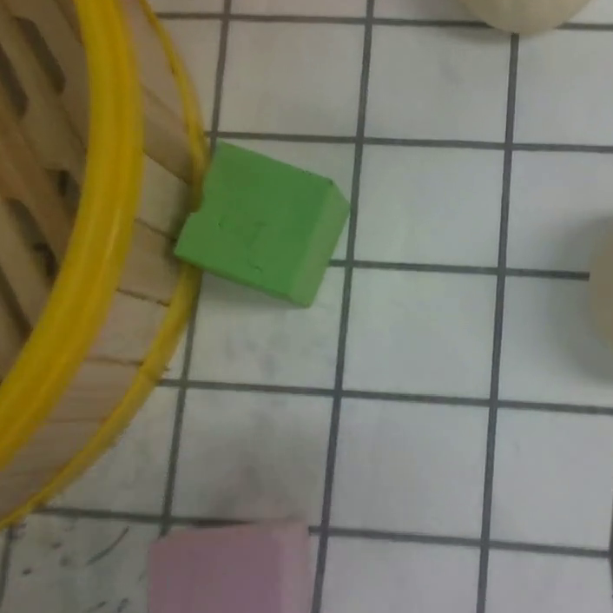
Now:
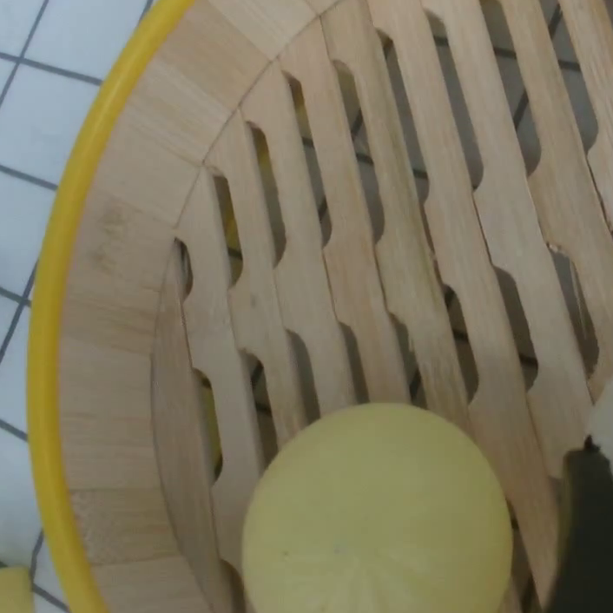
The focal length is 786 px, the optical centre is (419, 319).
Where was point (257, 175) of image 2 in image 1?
out of view
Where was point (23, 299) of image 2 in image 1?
out of view
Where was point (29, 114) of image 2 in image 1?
out of view
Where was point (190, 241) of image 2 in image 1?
out of view
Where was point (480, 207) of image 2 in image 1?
out of view
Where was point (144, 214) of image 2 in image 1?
out of view
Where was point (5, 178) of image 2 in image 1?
out of view
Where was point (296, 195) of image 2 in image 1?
out of view
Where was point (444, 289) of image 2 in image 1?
out of view
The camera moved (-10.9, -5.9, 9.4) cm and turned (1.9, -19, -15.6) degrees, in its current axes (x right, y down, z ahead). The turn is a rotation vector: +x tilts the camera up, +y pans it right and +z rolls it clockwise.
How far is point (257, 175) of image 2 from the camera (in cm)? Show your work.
Same point in image 1: out of view, so can't triangulate
Estimated depth ≈ 21.5 cm
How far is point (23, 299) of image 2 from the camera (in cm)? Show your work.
Same point in image 1: out of view, so can't triangulate
Estimated depth ≈ 27.4 cm
